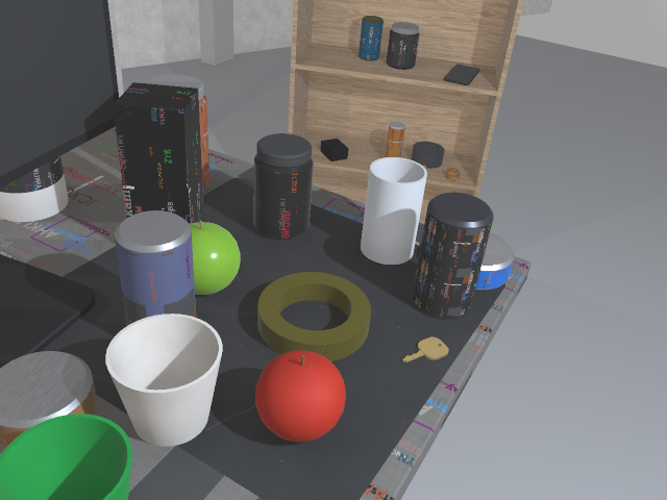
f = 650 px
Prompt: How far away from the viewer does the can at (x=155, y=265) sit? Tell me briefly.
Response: Roughly 560 mm.

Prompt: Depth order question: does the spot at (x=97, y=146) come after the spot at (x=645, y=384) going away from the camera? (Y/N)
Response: N

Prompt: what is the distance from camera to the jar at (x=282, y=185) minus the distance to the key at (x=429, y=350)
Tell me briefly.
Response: Roughly 99 mm farther from the camera.

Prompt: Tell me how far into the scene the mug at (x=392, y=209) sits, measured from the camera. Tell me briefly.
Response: That's 726 mm.

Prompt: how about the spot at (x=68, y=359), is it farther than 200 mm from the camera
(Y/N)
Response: Y

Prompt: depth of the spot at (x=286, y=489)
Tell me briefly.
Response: I'd estimate 507 mm.

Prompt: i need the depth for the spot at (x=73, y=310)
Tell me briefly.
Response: Looks like 644 mm.

